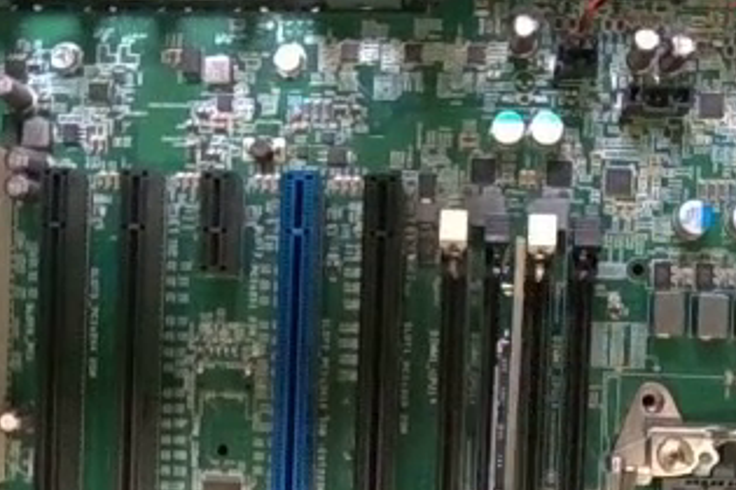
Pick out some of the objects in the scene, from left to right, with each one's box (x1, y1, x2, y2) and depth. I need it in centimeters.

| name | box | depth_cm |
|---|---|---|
| black RAM slot | [199, 168, 245, 275] | 22.8 |
| blue capacitor | [675, 198, 715, 240] | 21.8 |

